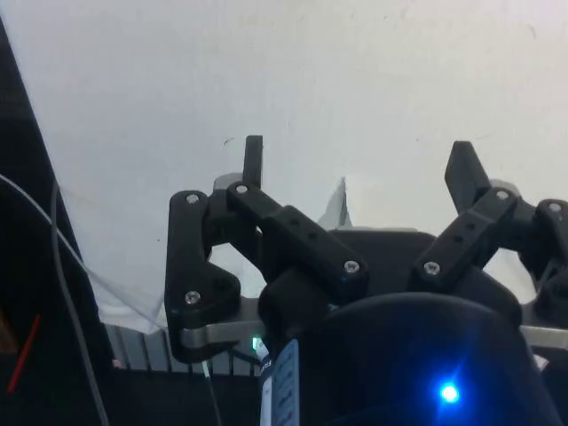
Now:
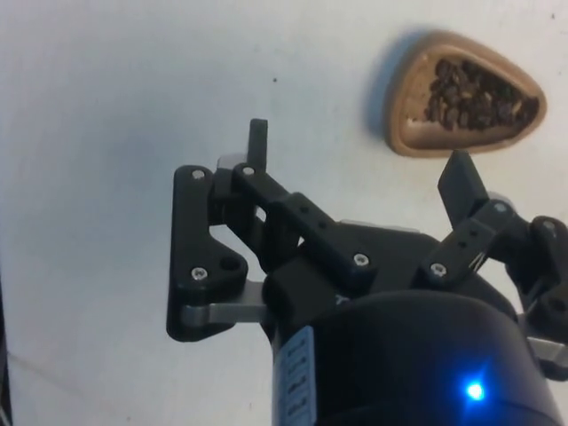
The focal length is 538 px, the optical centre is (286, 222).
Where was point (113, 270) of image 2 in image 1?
[112, 117]
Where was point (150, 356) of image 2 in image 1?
[157, 184]
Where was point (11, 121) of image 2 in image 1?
[18, 15]
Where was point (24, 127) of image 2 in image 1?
[27, 18]
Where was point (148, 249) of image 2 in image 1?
[130, 96]
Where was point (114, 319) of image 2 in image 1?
[125, 157]
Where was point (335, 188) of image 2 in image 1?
[237, 22]
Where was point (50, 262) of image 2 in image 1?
[70, 118]
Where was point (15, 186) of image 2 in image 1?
[33, 63]
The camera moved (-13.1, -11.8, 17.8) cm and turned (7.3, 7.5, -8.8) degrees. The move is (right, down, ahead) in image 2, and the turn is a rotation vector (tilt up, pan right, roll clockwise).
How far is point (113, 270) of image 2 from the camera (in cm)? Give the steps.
In image 1: (112, 117)
Lens distortion: small
Corrected for the turn = (112, 117) rotated by (-7.3, -7.5, 8.8) degrees = (49, 152)
Disparity in y = 152 - 270 = -118 px
Pixels from centre = 152 - 222 = -70 px
Depth = (focal length × move down - pixels from centre × move ahead) / disparity = (538 × (-11.8) - (-70) × 17.8) / (-118) = (-6348.4 - (-1246)) / (-118) = -5102.4 / (-118) = 43.2 cm
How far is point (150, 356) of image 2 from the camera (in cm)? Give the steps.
In image 1: (157, 184)
Lens distortion: small
Corrected for the turn = (157, 184) rotated by (-7.3, -7.5, 8.8) degrees = (83, 227)
Disparity in y = 227 - 356 = -129 px
Pixels from centre = 227 - 222 = 5 px
Depth = (focal length × move down - pixels from centre × move ahead) / disparity = (538 × (-11.8) - 5 × 17.8) / (-129) = (-6348.4 - 89) / (-129) = -6437.4 / (-129) = 49.9 cm
